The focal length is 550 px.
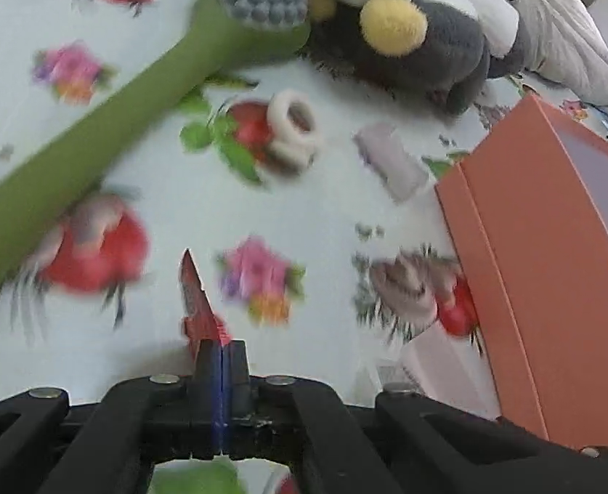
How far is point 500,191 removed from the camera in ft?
1.32

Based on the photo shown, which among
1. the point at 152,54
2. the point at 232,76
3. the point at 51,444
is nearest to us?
the point at 51,444

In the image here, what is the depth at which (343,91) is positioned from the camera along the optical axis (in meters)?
0.48

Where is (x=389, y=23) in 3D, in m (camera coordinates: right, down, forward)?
(0.074, -0.179, 0.413)

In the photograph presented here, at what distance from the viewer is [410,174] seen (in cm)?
44.3

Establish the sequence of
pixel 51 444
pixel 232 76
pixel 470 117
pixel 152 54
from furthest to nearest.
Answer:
pixel 470 117
pixel 232 76
pixel 152 54
pixel 51 444

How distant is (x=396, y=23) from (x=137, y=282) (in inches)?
11.56

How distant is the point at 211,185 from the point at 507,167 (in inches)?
8.90

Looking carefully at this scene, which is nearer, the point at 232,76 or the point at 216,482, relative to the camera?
the point at 216,482

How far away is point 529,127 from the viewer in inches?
15.11

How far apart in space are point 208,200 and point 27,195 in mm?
118

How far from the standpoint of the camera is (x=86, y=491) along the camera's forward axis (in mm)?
61

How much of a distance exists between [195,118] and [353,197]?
0.419ft

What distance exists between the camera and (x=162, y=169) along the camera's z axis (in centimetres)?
31.9

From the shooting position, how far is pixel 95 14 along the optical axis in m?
0.36

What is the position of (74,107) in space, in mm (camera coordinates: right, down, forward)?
(-141, -87, 308)

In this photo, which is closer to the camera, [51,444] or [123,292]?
[51,444]

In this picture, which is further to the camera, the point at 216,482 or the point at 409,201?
the point at 409,201

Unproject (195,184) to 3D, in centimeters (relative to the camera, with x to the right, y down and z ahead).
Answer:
(-6.6, -3.8, 32.7)

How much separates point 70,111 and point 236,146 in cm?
11.4

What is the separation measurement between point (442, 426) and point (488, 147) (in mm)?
368

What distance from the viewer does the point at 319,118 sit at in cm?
43.0

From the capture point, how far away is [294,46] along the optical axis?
445 millimetres
